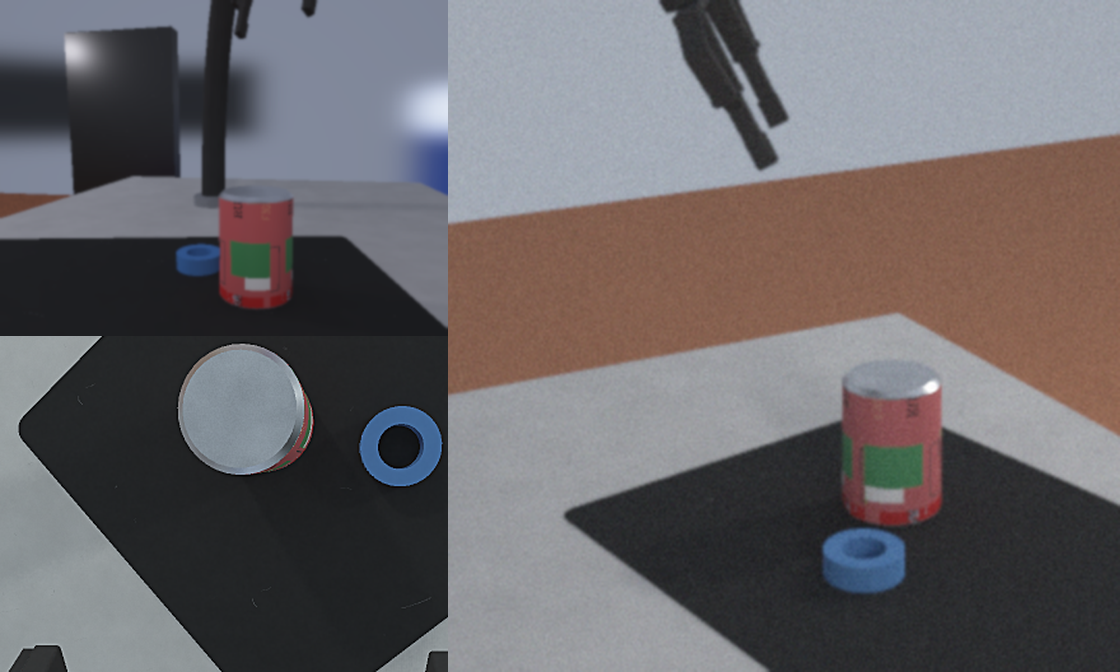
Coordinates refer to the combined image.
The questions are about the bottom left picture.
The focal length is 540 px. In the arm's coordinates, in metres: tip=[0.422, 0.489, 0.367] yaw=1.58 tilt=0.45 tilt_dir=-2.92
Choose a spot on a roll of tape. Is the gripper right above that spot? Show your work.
Roll of tape: at (425, 439)
Spot straight below the gripper: (310, 525)
Error right in the picture ~ 0.082 m
Error up in the picture ~ 0.065 m
Picture right, in the arm's axes = (cos(yaw), sin(yaw)) = (cos(1.58), sin(1.58)) = (-0.009, 1.000)
Picture up, in the arm's axes = (-sin(yaw), cos(yaw)) = (-1.000, -0.009)
Move = error right * picture right + error up * picture up = 0.082 * (-0.009, 1.000) + 0.065 * (-1.000, -0.009) = (-0.066, 0.081) m
Goal = tip + move = (0.422, 0.489) + (-0.066, 0.081) = (0.356, 0.570) m
Distance to move = sqrt((-0.066)**2 + 0.081**2) = 0.104 m
Lined up (within 0.02 m)? 0.104 >= 0.02, so no
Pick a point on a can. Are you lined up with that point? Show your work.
Can: at (245, 411)
Spot straight below the gripper: (310, 525)
Error right in the picture ~ -0.032 m
Error up in the picture ~ 0.077 m
Picture right, in the arm's axes = (cos(yaw), sin(yaw)) = (cos(1.58), sin(1.58)) = (-0.009, 1.000)
Picture up, in the arm's axes = (-sin(yaw), cos(yaw)) = (-1.000, -0.009)
Move = error right * picture right + error up * picture up = -0.032 * (-0.009, 1.000) + 0.077 * (-1.000, -0.009) = (-0.077, -0.033) m
Goal = tip + move = (0.422, 0.489) + (-0.077, -0.033) = (0.345, 0.456) m
Distance to move = sqrt((-0.077)**2 + (-0.033)**2) = 0.084 m
Lined up (within 0.02 m)? 0.084 >= 0.02, so no
